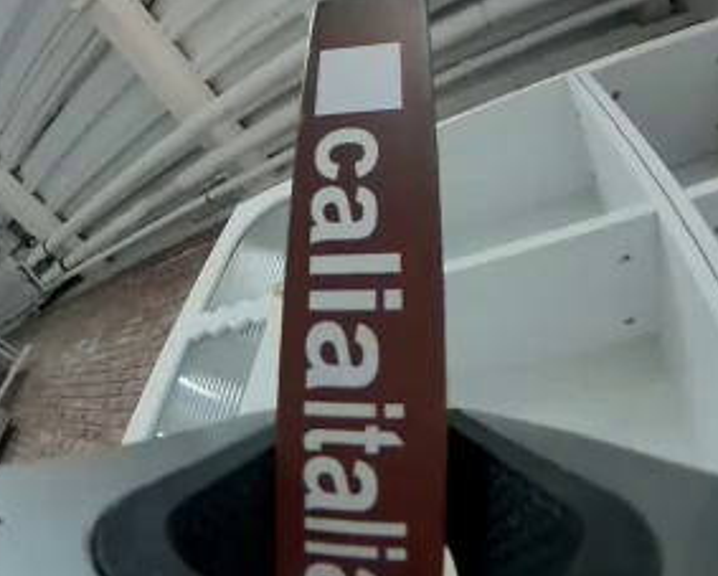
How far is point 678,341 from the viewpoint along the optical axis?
32.6 cm

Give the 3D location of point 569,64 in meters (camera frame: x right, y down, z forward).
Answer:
(0.672, -0.688, 0.976)

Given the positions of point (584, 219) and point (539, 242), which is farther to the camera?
point (584, 219)

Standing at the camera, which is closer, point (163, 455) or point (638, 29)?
point (163, 455)

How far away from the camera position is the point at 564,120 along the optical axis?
1.677 ft

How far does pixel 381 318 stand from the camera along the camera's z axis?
0.085 metres

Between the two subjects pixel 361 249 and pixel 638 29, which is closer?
pixel 361 249

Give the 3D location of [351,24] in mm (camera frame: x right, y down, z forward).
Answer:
(-3, -77, 95)

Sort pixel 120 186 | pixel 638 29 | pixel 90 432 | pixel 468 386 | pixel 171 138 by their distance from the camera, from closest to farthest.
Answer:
1. pixel 468 386
2. pixel 638 29
3. pixel 90 432
4. pixel 171 138
5. pixel 120 186

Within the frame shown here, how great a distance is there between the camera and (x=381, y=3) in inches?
3.72

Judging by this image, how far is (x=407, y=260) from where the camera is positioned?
8.6cm

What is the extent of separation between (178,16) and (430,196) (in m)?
1.845

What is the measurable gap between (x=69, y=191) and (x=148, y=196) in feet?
4.008

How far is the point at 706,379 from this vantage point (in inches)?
10.35

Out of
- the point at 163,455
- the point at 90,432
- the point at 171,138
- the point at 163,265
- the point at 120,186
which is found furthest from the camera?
the point at 163,265

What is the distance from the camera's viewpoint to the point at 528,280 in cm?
37.8

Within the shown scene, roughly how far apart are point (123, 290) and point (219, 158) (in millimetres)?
1092

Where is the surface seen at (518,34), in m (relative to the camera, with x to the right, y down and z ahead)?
(0.477, -0.738, 0.918)

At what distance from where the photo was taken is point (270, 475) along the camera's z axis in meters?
0.085

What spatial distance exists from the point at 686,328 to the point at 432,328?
355 millimetres

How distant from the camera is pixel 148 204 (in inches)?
66.38

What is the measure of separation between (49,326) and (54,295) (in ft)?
1.649

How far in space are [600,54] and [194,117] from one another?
1453 millimetres
